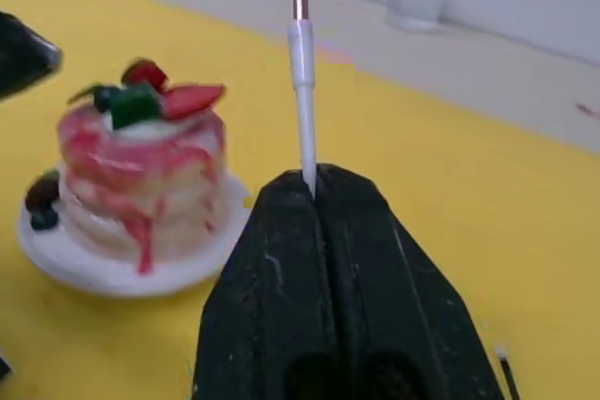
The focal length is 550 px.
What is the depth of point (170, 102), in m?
0.251
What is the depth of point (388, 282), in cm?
6.5
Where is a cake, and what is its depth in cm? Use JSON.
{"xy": [143, 145], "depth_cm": 24.2}
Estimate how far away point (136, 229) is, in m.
0.249
